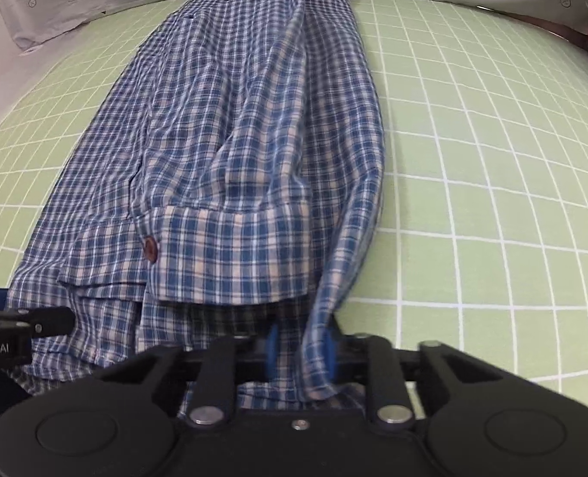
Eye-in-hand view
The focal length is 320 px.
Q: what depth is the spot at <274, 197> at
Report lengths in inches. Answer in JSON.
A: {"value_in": 6.4}
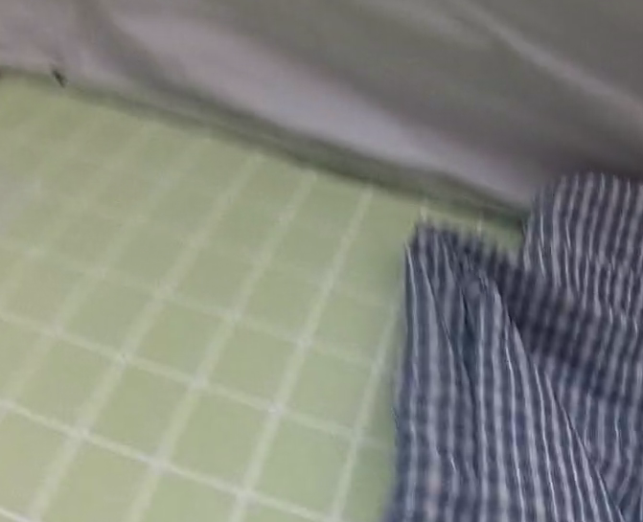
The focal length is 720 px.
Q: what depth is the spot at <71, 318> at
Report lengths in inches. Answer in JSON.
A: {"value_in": 13.6}
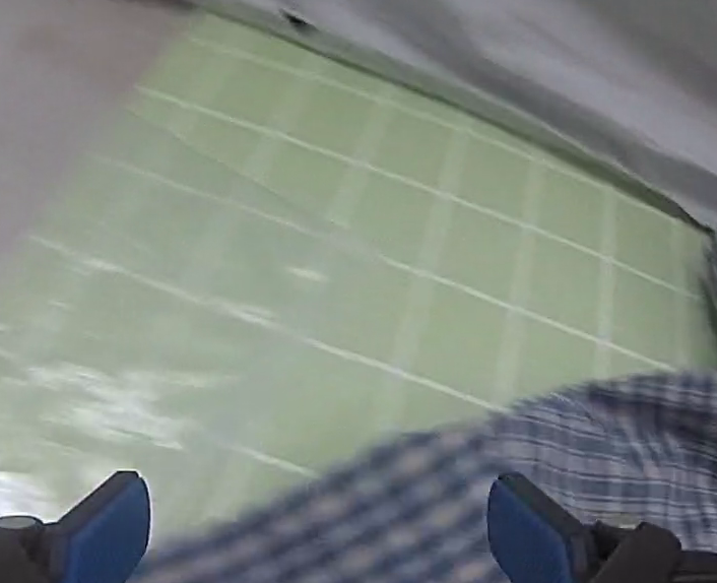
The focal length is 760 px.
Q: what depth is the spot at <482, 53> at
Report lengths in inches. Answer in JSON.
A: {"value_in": 13.4}
